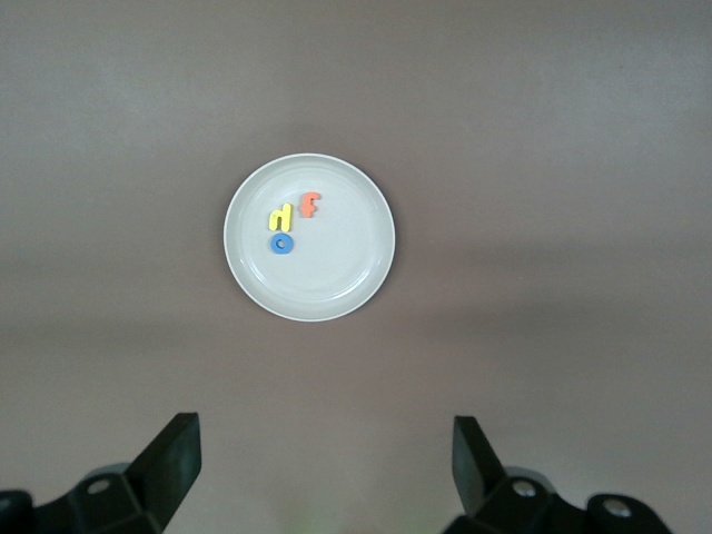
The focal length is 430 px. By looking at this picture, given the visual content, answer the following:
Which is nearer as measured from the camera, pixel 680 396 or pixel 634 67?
pixel 634 67

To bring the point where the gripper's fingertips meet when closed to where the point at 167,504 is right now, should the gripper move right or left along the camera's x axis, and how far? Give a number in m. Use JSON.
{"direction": "left", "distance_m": 0.044}

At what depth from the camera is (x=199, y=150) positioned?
0.498 m

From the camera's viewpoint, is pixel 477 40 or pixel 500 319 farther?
pixel 500 319

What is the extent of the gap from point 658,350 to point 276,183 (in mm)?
552

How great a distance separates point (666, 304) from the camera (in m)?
0.563

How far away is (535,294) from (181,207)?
17.89 inches

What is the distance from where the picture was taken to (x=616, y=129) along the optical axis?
50.6 cm

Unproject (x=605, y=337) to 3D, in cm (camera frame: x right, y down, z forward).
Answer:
(33.1, 9.2, 57.2)

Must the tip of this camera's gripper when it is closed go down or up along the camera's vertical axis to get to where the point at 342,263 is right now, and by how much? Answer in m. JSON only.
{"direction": "up", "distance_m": 0.067}

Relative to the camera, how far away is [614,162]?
20.29 inches

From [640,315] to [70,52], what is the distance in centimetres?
75.8

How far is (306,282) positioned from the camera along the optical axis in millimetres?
538

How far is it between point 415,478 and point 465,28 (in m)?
0.590

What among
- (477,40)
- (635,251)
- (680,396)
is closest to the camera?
(477,40)

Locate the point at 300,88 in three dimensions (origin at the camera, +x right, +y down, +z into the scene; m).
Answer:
(-0.065, -0.204, 0.484)

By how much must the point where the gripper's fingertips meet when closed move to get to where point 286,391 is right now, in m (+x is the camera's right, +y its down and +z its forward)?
(-0.086, 0.104, 0.414)

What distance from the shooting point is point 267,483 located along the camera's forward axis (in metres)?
0.613

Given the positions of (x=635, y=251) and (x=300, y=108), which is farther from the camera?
(x=635, y=251)

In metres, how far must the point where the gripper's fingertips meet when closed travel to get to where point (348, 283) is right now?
0.378

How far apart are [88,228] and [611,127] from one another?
25.06 inches

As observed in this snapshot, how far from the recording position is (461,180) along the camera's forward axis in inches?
20.29

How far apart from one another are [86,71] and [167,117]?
0.097 meters

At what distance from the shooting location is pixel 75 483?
0.603 metres

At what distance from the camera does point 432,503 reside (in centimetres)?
63.1

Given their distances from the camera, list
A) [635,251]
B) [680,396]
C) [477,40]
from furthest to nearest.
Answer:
[680,396], [635,251], [477,40]

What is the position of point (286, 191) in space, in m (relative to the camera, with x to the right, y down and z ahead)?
(-0.085, -0.091, 0.509)
